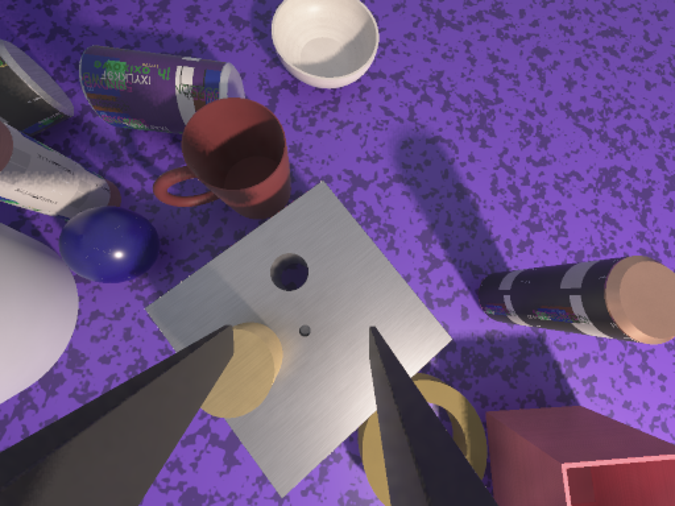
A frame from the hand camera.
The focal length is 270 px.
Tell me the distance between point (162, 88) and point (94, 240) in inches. About 5.4 inches.
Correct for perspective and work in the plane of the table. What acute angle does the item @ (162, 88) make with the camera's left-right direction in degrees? About 4 degrees.
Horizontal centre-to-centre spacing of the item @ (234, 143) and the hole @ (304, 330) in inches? About 5.9 inches.
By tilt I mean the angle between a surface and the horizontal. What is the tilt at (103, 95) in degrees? About 46 degrees.
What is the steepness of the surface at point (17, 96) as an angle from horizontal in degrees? About 59 degrees.
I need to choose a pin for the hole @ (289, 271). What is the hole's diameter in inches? About 1.2 inches.
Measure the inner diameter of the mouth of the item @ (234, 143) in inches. About 2.9 inches.
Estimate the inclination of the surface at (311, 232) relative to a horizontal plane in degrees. About 0 degrees.
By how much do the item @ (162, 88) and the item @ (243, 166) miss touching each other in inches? About 0.4 inches.
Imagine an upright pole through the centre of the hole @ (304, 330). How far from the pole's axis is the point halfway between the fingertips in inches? About 0.2 inches.
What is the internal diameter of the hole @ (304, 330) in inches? About 0.3 inches.
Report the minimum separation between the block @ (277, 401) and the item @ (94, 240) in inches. About 1.6 inches.
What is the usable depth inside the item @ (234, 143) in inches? About 3.2 inches.
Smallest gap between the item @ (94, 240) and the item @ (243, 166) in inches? About 0.9 inches.
